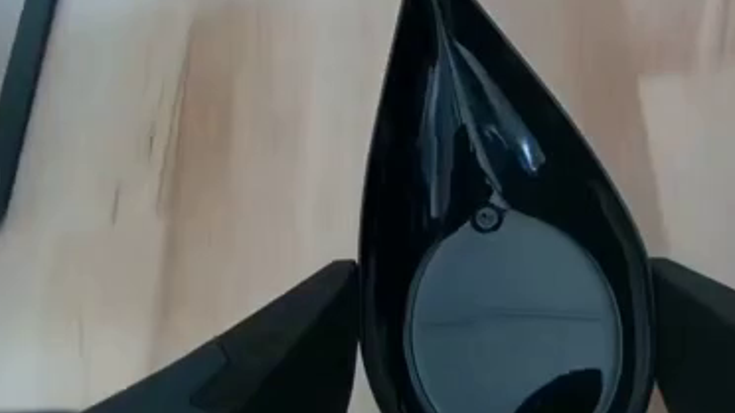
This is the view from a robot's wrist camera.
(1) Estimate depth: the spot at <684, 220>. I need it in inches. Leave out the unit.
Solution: 5.5
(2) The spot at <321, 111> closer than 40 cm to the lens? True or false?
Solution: True
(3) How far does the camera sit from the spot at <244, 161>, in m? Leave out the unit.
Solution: 0.199
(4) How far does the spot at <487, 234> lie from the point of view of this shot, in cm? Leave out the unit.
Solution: 9.9
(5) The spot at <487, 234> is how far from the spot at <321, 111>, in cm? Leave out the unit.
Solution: 10.4
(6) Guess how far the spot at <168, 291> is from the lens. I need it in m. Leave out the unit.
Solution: 0.194
